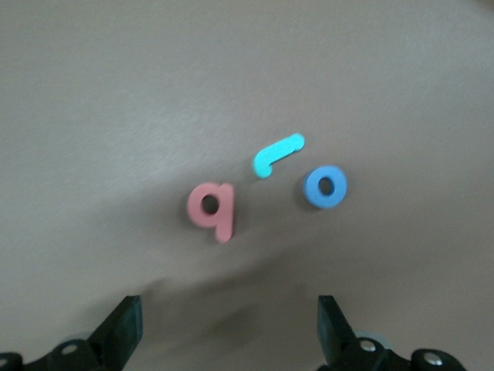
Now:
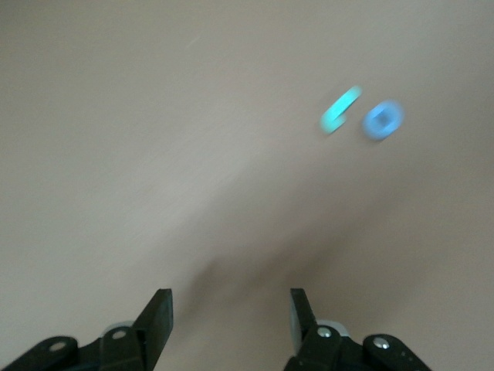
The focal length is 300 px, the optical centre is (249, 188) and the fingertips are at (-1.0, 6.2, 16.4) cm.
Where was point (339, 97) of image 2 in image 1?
[274, 141]
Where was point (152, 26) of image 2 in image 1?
out of view
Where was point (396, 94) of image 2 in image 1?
[343, 160]
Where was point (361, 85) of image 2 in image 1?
[304, 135]
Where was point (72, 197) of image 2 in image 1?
out of view
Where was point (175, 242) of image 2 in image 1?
out of view
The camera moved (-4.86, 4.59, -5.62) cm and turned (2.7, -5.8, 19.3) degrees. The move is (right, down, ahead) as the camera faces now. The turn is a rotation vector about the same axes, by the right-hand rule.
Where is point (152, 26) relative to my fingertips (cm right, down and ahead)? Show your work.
In image 1: out of view, so can't triangulate
Depth by eye ≈ 22.7 cm
Right of the camera ≈ -7.4 cm
Down from the camera ≈ -12.4 cm
Offset = (right, down, depth) − fingertips = (-7.4, -12.4, 22.7) − (-1.0, 6.2, 16.4) = (-6.4, -18.6, 6.3) cm
Between the fingers? no
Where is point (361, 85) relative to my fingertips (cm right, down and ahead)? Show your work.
In image 1: (304, 135)
Lens distortion: small
Without the rotation = (304, 135) rotated by (-2.7, 5.8, -19.3) degrees = (316, 128)
Shift in x = 316 − 361 = -45 px
Pixels from centre = 316 − 249 = 67 px
Depth = (focal length × move right − pixels from centre × move ahead) / shift = (300 × (-4.86) − 67 × (-5.62)) / (-45) = (-1458 − (-376.54)) / (-45) = -1081.46 / (-45) = 24.0 cm
Right of the camera ≈ 9.1 cm
Down from the camera ≈ -8.3 cm
Offset = (right, down, depth) − fingertips = (9.1, -8.3, 24.0) − (-1.0, 6.2, 16.4) = (10.1, -14.5, 7.6) cm
Between the fingers? no
